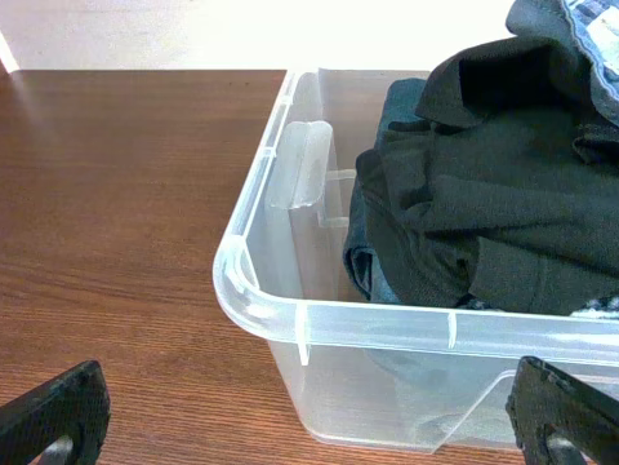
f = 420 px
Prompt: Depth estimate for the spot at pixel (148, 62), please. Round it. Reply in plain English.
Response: Depth: 62cm.

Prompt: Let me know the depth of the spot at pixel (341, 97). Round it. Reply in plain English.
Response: Close to 31cm.

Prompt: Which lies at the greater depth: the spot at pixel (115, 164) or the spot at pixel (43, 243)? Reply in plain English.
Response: Looks like the spot at pixel (115, 164).

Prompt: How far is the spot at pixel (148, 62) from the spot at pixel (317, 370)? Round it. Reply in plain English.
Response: Best guess: 60cm.

